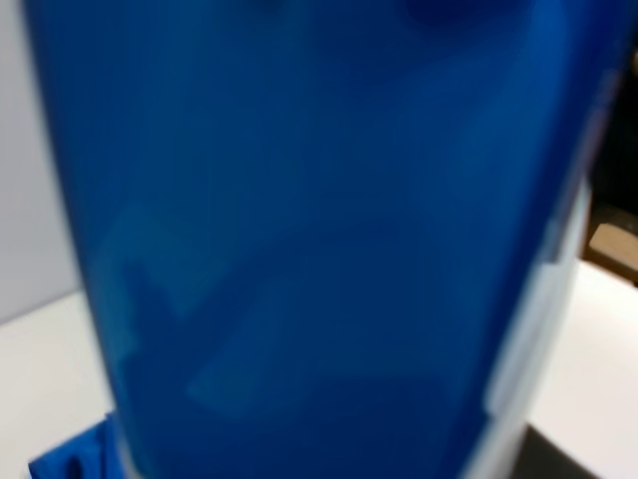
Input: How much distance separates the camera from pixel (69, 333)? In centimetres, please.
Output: approx. 41.1 centimetres
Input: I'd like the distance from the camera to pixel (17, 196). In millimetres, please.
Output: approx. 360 millimetres
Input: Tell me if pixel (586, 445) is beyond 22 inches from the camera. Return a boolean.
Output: false
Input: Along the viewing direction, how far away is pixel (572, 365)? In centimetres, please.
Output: approx. 42.7 centimetres
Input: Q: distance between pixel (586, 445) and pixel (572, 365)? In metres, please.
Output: approx. 0.068 metres
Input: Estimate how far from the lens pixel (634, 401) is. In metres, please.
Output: approx. 0.402 metres
